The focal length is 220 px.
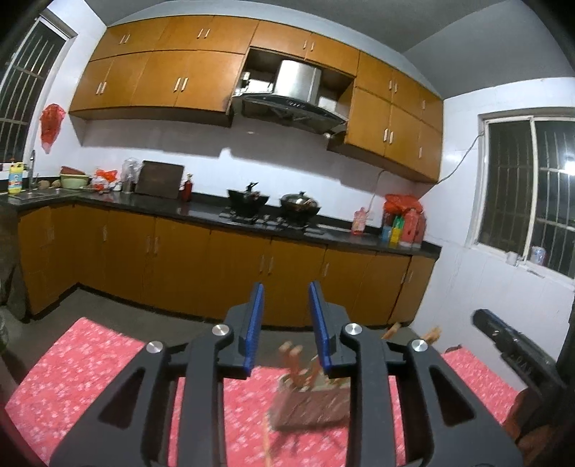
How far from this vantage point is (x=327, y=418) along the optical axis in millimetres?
267

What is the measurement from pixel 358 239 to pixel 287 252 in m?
0.618

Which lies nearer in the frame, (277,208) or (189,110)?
(189,110)

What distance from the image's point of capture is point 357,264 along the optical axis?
1.531 meters

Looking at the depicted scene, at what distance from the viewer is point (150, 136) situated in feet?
5.116

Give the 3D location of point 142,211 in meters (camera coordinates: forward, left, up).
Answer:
(1.170, 0.905, 0.145)

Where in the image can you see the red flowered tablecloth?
[90, 359]

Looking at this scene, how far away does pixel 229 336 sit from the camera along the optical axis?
0.246 feet

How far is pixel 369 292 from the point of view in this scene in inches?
63.50

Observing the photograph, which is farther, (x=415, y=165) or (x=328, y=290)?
(x=415, y=165)

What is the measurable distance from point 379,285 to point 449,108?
6.532 feet

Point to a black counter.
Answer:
(201, 212)

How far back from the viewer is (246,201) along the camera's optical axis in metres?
1.472

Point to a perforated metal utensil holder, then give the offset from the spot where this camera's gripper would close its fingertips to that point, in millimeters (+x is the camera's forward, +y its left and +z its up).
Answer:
(311,408), offset (117, -36, -219)

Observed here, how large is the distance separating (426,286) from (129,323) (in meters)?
2.444

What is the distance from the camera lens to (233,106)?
58.29 inches

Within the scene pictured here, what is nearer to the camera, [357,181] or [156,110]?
[156,110]

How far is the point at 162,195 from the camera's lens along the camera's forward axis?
1.627m

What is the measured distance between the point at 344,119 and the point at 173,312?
6.183 feet

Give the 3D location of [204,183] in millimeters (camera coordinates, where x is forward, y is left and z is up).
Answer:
(1743, 692, 428)
